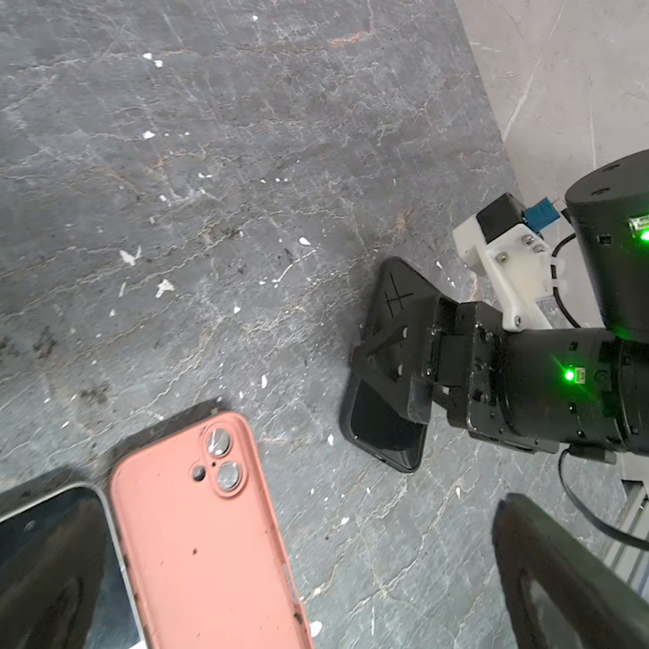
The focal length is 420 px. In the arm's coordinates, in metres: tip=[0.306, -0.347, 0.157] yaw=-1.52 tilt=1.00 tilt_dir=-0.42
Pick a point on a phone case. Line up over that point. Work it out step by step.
Phone case: pixel (201, 543)
Going straight down, the gripper lands at: (128, 499)
Error right in the image ≈ 0.040 m
Error up in the image ≈ -0.021 m
Image right, in the arm's axes = (cos(yaw), sin(yaw)) = (cos(-1.52), sin(-1.52)) = (0.051, -0.999)
Image up, in the arm's axes = (-sin(yaw), cos(yaw)) = (0.999, 0.051)
Move = error right × image right + error up × image up = 0.040 × (0.051, -0.999) + (-0.021) × (0.999, 0.051) = (-0.019, -0.041) m
Target = tip + move = (0.306, -0.347) + (-0.019, -0.041) = (0.287, -0.388) m
Distance to move = √((-0.019)² + (-0.041)²) = 0.045 m
Lined up before moving (within 0.02 m)? 0.045 ≥ 0.02, so no
